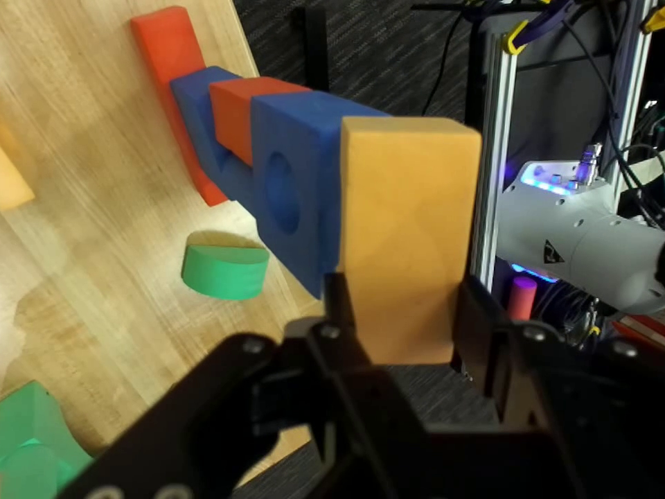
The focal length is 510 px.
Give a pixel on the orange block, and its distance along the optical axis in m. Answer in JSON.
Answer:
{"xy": [411, 222], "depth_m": 0.152}

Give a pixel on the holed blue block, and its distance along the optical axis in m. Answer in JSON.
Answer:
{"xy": [312, 179], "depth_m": 0.200}

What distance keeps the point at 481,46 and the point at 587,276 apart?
13.40 inches

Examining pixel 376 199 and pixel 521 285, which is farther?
pixel 521 285

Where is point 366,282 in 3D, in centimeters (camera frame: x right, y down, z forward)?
(1.0, 1.0, 15.6)

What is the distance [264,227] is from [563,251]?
0.58m

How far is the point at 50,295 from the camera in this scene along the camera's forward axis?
43.3 cm

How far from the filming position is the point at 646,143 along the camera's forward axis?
91.9 centimetres

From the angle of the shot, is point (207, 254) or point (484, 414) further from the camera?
point (484, 414)

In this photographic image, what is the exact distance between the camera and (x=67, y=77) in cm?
37.2

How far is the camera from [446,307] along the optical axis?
0.16 meters

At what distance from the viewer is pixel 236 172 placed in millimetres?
308

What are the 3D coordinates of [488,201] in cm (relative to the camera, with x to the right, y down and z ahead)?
(23.1, -7.2, 76.8)

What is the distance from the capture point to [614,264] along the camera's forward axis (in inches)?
25.98

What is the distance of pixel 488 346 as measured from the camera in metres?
0.14

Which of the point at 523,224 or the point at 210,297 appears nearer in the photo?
the point at 210,297

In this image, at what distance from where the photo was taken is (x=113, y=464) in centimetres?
8.1

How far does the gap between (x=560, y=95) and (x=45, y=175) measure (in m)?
0.69

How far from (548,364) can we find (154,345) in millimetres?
455
